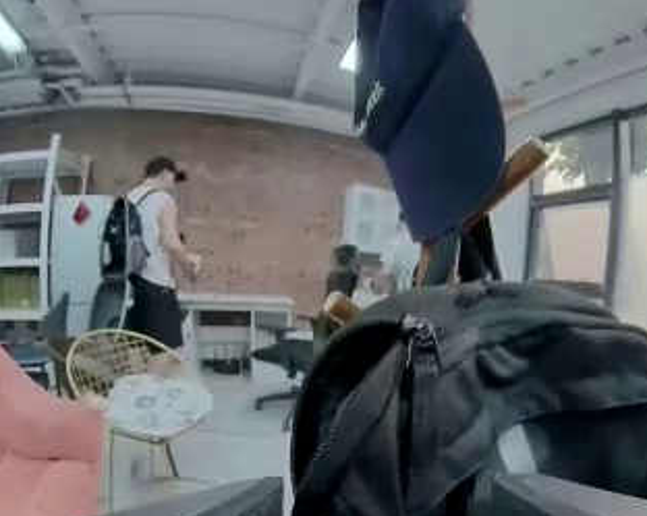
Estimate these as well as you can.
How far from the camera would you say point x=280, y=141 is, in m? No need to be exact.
3.30 m
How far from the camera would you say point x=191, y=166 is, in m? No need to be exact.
3.07 m
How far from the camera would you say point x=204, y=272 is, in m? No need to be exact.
3.07 m
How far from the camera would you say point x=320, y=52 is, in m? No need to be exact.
2.37 m
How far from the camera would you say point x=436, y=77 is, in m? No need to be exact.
0.18 m
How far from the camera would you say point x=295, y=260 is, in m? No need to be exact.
3.30 m
